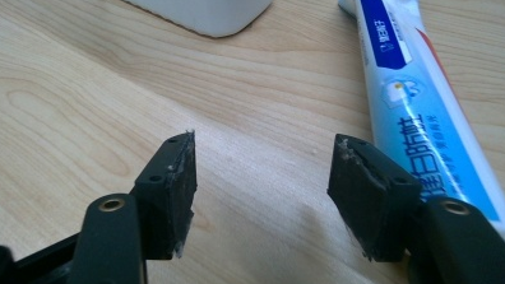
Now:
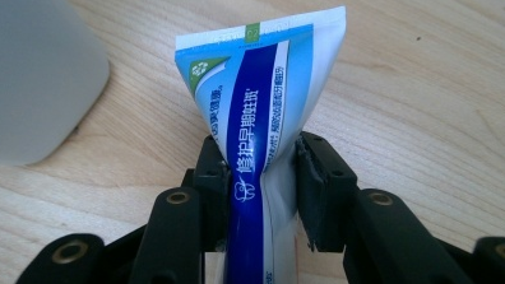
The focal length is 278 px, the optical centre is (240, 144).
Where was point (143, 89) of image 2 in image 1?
[293, 8]
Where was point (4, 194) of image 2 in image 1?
[203, 54]
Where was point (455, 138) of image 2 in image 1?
out of view
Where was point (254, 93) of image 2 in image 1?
out of view
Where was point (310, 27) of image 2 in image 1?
out of view
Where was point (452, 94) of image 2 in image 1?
out of view
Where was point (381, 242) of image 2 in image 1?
on the gripper
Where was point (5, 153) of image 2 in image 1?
[230, 4]
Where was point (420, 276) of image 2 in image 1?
on the gripper
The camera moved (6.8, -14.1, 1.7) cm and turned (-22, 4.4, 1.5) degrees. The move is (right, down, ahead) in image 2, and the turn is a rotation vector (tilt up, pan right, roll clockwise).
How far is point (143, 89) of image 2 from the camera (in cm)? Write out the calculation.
In image 1: (293, 8)
Lens distortion: small
Without the rotation = (293, 8) rotated by (22, -4.4, -1.5) degrees = (279, -164)
Parallax in y = -164 − 89 = -253 px
Pixels from centre = -164 − 144 = -308 px
Depth = (focal length × move down − pixels from centre × move ahead) / parallax = (278 × (-14.1) − (-308) × 1.7) / (-253) = (-3919.8 − (-523.6)) / (-253) = -3396.2 / (-253) = 13.4 cm
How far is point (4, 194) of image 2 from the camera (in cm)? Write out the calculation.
In image 1: (203, 54)
Lens distortion: small
Without the rotation = (203, 54) rotated by (22, -4.4, -1.5) degrees = (164, -90)
Parallax in y = -90 − 194 = -284 px
Pixels from centre = -90 − 144 = -234 px
Depth = (focal length × move down − pixels from centre × move ahead) / parallax = (278 × (-14.1) − (-234) × 1.7) / (-284) = (-3919.8 − (-397.8)) / (-284) = -3522 / (-284) = 12.4 cm
